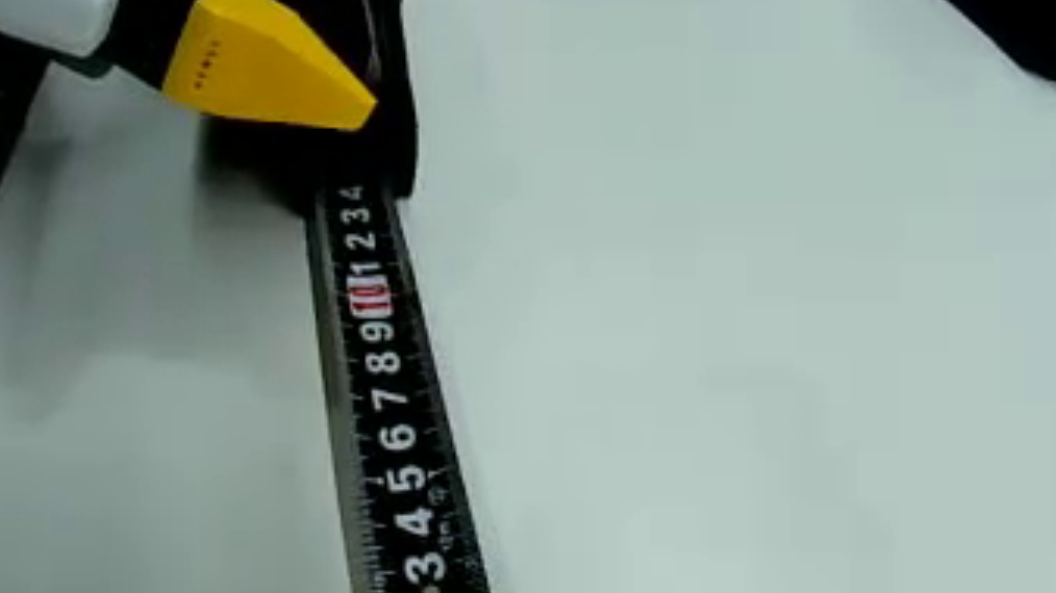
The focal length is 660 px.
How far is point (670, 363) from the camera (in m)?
0.16
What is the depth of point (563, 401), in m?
0.15
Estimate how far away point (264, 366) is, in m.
0.16
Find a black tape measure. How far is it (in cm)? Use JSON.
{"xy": [404, 507], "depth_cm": 12.9}
